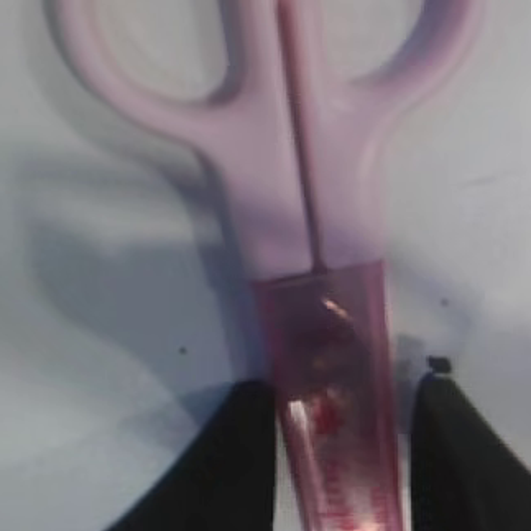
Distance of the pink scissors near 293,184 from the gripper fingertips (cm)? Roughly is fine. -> 4 cm
